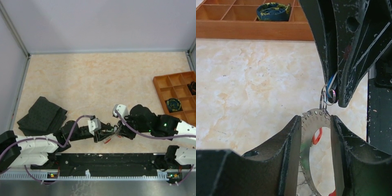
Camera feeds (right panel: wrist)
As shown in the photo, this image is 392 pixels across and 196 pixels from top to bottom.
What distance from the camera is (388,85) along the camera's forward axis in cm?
33.2

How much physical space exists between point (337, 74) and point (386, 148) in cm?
19.6

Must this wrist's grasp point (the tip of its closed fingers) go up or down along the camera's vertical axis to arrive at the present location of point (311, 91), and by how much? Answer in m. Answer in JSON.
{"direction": "up", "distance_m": 0.033}

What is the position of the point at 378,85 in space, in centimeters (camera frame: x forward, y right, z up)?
(33.7, 17.1, 2.6)

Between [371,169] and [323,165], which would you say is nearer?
[371,169]

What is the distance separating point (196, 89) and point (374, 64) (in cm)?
37.9

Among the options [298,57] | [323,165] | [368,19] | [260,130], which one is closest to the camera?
[368,19]

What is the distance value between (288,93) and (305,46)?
15.5 centimetres

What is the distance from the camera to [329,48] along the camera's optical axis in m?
0.129

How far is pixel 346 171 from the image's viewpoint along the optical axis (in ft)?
0.221

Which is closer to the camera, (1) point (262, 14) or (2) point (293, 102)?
(2) point (293, 102)

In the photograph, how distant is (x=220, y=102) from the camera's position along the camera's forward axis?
354 millimetres

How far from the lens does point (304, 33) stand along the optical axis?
442 millimetres

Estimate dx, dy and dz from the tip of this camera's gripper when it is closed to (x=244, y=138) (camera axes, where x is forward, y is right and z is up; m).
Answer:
(0.153, -0.098, -0.047)

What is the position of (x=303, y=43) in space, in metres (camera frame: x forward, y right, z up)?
(0.455, 0.025, 0.142)

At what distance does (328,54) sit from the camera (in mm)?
131

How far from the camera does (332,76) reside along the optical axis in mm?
140

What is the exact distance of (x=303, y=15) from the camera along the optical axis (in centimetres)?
49.6

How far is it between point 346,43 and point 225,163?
0.102 meters

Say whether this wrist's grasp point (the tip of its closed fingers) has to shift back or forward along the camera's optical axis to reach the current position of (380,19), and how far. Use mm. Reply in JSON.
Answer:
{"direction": "back", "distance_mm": 25}

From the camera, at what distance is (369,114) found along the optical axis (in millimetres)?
306

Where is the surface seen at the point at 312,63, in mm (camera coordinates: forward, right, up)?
(404, 44, 80)

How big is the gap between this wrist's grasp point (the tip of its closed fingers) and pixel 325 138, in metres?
0.151

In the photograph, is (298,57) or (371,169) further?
(298,57)

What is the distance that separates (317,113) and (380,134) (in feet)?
0.609

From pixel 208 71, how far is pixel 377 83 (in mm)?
363

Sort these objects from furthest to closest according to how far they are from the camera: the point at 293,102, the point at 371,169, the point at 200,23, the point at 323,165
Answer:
the point at 200,23, the point at 293,102, the point at 323,165, the point at 371,169
